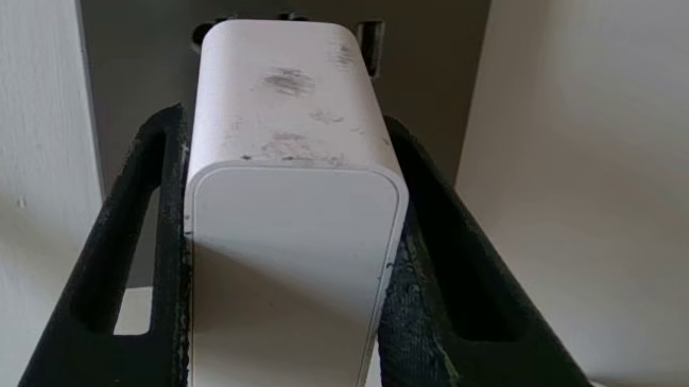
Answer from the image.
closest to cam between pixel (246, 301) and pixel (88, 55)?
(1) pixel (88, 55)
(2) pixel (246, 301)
(2) pixel (246, 301)
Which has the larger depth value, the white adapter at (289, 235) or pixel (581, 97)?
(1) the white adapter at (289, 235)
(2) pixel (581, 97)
(2) pixel (581, 97)
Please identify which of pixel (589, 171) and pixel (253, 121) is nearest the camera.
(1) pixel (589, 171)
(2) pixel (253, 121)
(2) pixel (253, 121)
